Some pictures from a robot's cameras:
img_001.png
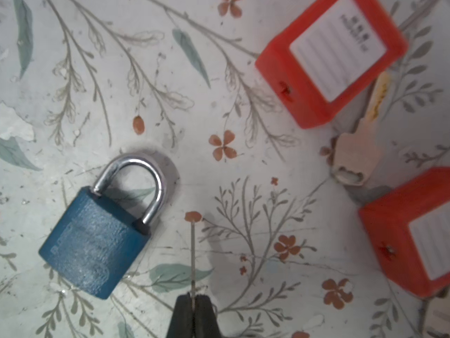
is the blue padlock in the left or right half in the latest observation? left
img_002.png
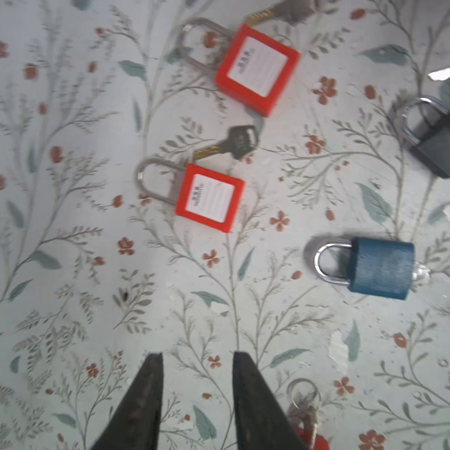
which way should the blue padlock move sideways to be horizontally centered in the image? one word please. left
